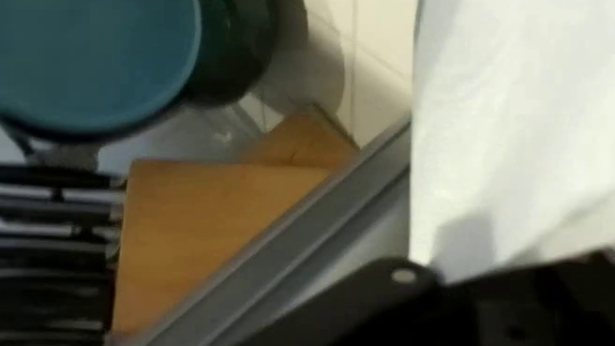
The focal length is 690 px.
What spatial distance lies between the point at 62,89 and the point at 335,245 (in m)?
0.090

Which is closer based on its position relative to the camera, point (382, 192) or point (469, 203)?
point (469, 203)

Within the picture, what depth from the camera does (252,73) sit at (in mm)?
532

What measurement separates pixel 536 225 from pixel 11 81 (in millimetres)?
142

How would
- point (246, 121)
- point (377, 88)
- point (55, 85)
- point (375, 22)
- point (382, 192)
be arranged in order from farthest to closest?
point (246, 121) > point (377, 88) > point (375, 22) > point (382, 192) > point (55, 85)

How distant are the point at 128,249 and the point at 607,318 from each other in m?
0.407

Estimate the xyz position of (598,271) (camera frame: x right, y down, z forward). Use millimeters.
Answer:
(52, 18, 119)

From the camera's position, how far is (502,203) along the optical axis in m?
0.130

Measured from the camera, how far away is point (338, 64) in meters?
0.497

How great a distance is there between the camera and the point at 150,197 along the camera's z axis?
0.487 metres

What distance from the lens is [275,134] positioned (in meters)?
0.562

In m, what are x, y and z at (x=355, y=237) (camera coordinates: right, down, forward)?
(0.015, 0.020, 0.212)

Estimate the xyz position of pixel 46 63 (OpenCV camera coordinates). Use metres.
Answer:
(-0.071, -0.031, 0.197)

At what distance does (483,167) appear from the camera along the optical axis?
13.4 centimetres

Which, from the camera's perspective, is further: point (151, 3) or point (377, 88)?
point (377, 88)

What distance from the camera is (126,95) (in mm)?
205

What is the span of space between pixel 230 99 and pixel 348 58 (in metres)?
0.115

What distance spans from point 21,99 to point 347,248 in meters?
0.099

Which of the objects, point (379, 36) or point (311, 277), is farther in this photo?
point (379, 36)

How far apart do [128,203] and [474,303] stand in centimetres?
40.5

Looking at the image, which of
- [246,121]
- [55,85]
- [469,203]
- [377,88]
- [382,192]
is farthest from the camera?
[246,121]

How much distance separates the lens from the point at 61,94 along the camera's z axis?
0.197 metres

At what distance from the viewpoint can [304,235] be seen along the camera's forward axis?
0.767 ft
